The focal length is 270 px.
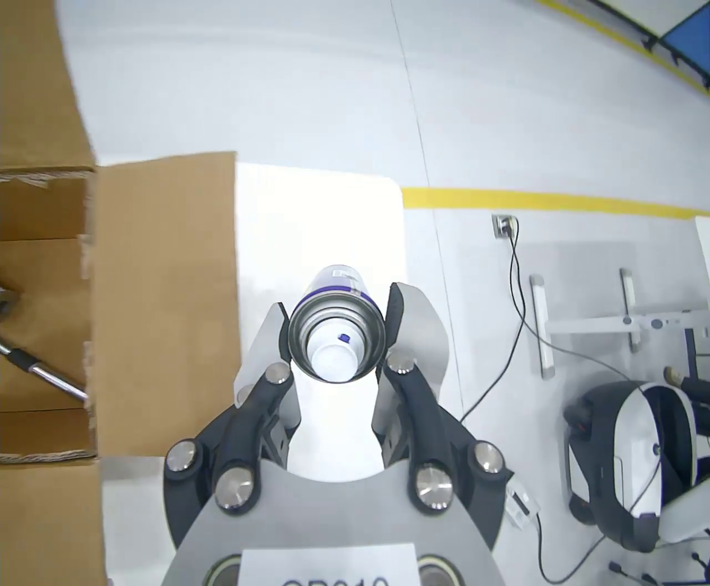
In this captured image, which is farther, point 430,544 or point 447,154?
point 447,154

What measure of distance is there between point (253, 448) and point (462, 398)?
1.185 meters

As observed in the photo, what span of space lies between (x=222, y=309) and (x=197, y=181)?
0.355 ft

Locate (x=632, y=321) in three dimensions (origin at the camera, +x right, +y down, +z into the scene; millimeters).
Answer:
(969, 84, 853)

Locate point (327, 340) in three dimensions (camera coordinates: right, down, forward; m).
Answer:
(-0.008, 0.016, 0.096)

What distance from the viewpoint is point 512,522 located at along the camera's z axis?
3.408ft

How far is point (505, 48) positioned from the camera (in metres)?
1.531

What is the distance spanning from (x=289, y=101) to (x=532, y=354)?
5.178 feet

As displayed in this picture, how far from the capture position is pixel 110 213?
8.26 inches

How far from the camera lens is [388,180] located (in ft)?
1.515

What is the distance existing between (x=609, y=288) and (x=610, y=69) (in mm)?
1877

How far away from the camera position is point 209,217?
0.209 m

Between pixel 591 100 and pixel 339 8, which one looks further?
pixel 591 100

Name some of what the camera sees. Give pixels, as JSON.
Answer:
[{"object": "spray can", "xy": [336, 287]}]

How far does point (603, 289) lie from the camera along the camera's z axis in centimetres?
144.4

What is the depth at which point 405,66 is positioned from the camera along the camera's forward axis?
4.269ft

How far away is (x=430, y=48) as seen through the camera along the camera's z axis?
136.5 centimetres
